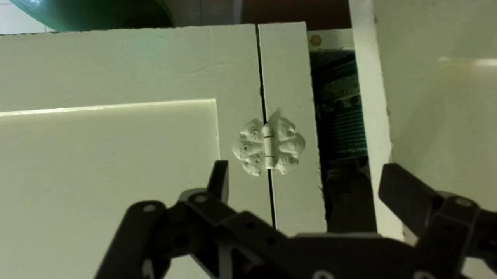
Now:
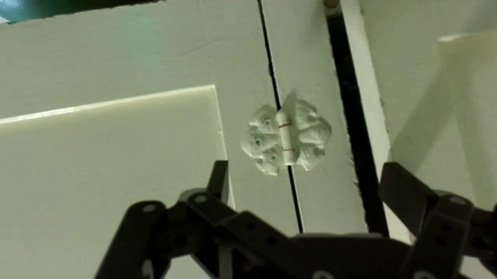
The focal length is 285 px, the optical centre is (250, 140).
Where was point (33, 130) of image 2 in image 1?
[63, 121]
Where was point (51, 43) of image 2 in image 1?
[86, 52]
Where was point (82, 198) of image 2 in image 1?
[98, 181]
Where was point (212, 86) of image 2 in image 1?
[213, 99]
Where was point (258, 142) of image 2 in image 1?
[245, 148]
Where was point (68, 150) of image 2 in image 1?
[90, 140]
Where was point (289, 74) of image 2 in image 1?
[276, 96]
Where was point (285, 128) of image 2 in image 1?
[269, 139]
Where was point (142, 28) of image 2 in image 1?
[161, 47]
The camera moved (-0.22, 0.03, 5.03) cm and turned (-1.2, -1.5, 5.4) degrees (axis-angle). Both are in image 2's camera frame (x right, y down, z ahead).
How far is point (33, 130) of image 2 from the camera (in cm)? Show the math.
Same point in image 1: (63, 121)
Lens distortion: small
Corrected for the turn = (63, 121) rotated by (1.2, 1.5, -5.4) degrees = (72, 132)
Shift in x = 72 - 33 = 39 px
Pixels from centre = 72 - 250 = -178 px
Depth = (focal length · move right - pixels from centre · move ahead) / shift = (285 · (-0.22) - (-178) · 5.03) / 39 = (-62.7 - (-895.34)) / 39 = 832.64 / 39 = 21.3 cm
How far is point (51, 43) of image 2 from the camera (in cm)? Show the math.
Same point in image 1: (86, 52)
Lens distortion: small
Corrected for the turn = (86, 52) rotated by (1.2, 1.5, -5.4) degrees = (87, 62)
Shift in x = 87 - 51 = 36 px
Pixels from centre = 87 - 250 = -163 px
Depth = (focal length · move right - pixels from centre · move ahead) / shift = (285 · (-0.22) - (-163) · 5.03) / 36 = (-62.7 - (-819.89)) / 36 = 757.19 / 36 = 21.0 cm
